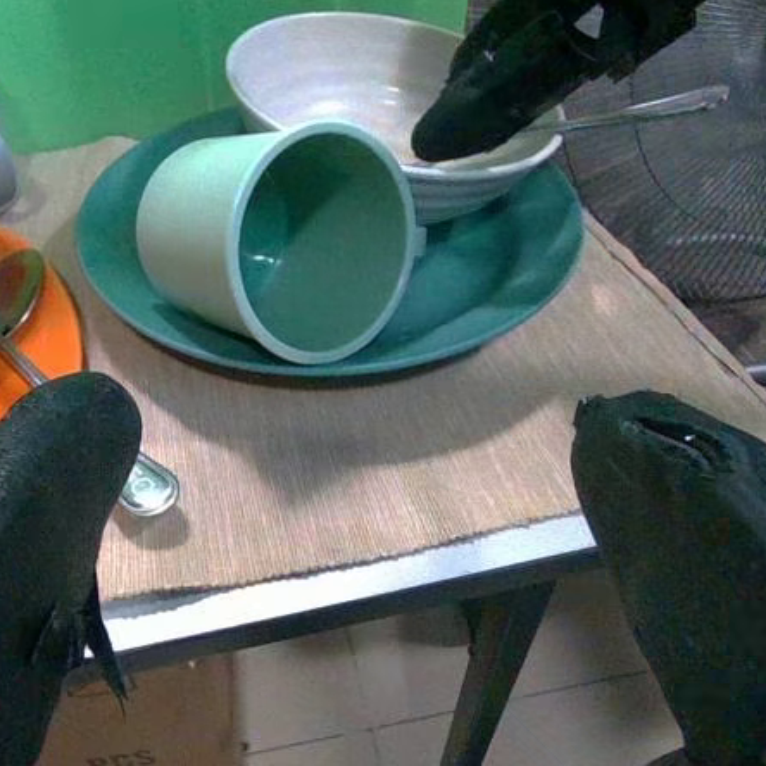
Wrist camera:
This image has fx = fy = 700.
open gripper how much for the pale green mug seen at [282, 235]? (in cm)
That'd be about 10.0 cm.
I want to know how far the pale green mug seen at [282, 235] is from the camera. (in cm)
Looks like 29.1 cm.
